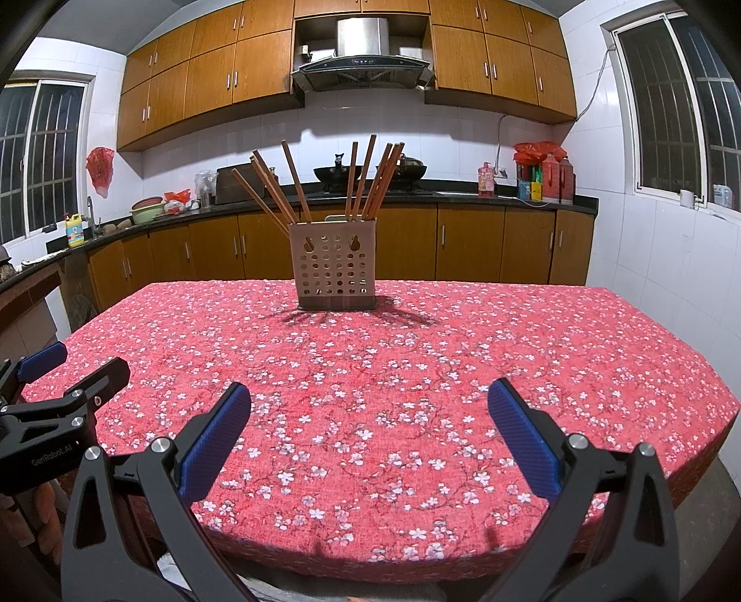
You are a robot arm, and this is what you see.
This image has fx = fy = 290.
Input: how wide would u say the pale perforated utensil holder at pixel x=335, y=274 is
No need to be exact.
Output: Around 129 mm.
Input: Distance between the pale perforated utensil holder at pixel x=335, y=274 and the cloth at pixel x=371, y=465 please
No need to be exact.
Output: Around 317 mm.
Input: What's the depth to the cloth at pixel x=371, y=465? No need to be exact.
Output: Around 176 mm.
